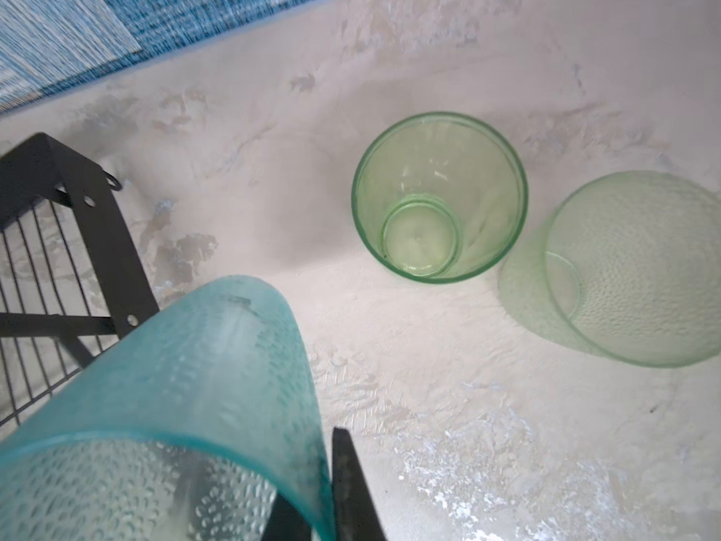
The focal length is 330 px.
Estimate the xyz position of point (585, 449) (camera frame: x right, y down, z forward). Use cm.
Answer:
(14.2, 10.7, 23.2)

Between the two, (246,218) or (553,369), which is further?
(246,218)

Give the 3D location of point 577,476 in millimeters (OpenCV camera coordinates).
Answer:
(136, 122, 230)

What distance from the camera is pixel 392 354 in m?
0.25

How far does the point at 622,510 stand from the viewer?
22.6 cm

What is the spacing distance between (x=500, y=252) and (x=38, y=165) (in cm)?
32.3

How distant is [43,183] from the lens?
0.722ft

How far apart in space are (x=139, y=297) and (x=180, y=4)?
0.26 metres

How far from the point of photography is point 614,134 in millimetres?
260

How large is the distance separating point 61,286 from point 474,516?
37.3cm

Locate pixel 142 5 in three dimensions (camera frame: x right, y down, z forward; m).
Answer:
(-0.203, -0.232, 0.283)

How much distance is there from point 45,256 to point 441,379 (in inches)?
14.34

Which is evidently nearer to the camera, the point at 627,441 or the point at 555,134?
the point at 627,441

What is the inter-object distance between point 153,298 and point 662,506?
360 millimetres

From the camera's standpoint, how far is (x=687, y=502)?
0.23m

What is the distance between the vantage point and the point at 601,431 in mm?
233

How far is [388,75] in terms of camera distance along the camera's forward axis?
11.06 inches

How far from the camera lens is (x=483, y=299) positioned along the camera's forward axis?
0.25 m

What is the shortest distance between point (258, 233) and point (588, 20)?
0.985ft

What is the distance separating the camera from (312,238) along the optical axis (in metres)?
0.27
